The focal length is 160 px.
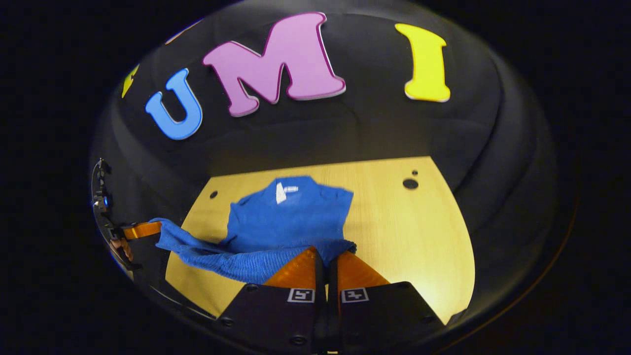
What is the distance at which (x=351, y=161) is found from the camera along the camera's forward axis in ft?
2.01

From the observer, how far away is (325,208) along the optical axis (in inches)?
18.59

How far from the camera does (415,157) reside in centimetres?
54.4

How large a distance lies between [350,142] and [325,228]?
0.33m

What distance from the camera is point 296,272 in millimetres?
91

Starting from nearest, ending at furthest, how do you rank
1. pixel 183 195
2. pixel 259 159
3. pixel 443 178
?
pixel 443 178 < pixel 259 159 < pixel 183 195

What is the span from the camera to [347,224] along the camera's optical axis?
0.43 metres

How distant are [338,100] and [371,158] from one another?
0.968 ft

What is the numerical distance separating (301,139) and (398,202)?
15.80 inches

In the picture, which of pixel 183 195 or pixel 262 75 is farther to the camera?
pixel 183 195

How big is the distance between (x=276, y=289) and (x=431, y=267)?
40.4 cm

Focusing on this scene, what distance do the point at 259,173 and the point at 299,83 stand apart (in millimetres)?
519

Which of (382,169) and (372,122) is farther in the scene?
(382,169)

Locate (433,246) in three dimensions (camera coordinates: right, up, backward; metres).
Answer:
(0.307, -0.194, -0.297)

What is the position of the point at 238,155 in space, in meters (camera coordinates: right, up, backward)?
(-0.344, 0.131, -0.625)

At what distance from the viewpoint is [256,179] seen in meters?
0.70

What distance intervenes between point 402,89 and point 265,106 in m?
0.40

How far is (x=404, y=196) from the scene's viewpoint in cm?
44.4

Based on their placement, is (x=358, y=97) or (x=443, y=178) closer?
(x=358, y=97)

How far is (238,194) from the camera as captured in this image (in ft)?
2.15

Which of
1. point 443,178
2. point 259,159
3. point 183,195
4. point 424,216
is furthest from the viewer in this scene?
point 183,195

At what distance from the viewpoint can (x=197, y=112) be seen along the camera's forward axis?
0.41 meters

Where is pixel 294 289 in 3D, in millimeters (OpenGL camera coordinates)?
(-12, -66, -65)
